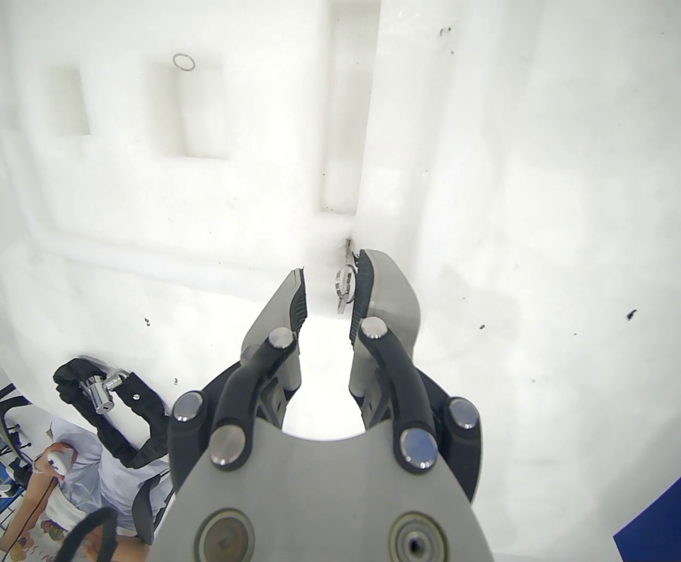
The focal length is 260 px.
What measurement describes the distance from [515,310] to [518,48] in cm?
14.7

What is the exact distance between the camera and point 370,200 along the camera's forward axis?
0.135m

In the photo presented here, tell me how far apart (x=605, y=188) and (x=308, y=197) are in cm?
16.3

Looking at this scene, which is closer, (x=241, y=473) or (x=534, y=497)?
(x=241, y=473)

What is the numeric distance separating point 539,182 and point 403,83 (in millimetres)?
93

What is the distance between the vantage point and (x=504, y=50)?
0.374 ft

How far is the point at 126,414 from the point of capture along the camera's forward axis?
1.165ft

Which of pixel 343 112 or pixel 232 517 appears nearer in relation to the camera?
pixel 232 517

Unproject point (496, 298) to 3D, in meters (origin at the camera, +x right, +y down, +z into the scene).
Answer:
(0.108, 0.019, 0.165)

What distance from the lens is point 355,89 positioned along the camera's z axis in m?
0.120

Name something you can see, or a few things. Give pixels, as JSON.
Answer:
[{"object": "key", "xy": [344, 282]}]

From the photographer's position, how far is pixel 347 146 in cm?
13.1

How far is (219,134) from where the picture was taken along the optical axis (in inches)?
5.55

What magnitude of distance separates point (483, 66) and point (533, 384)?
0.211 metres

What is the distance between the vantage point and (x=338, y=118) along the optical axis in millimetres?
127

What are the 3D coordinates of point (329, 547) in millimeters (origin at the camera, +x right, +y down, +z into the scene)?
(-1, 52, 44)

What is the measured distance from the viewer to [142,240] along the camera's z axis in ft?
0.573
